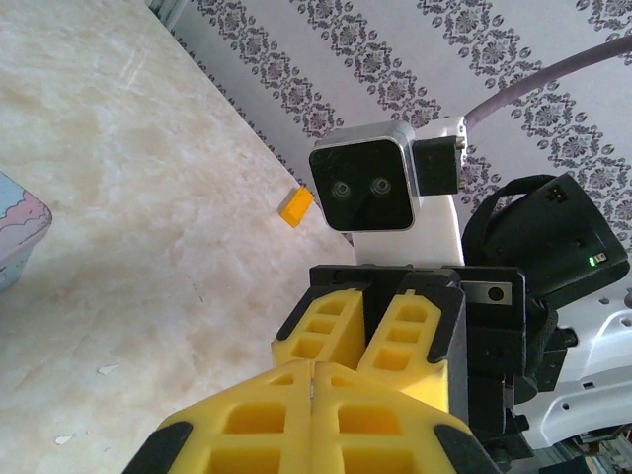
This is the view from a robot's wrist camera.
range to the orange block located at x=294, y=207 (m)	0.581
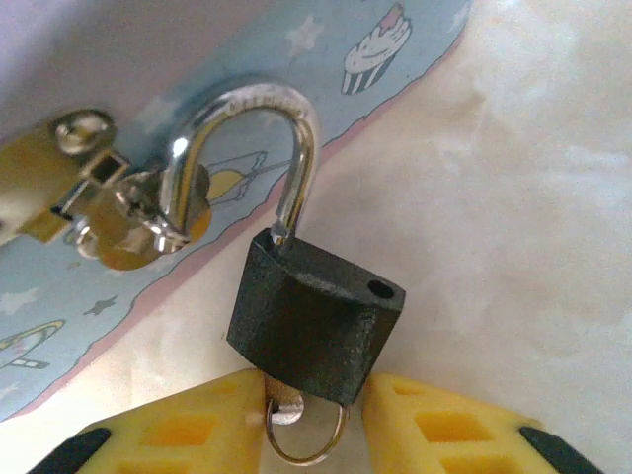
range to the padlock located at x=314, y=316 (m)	0.073
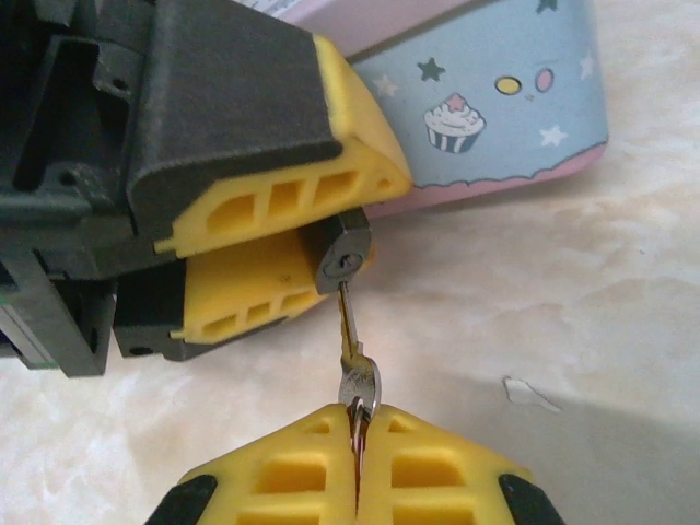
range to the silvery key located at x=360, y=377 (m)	0.091
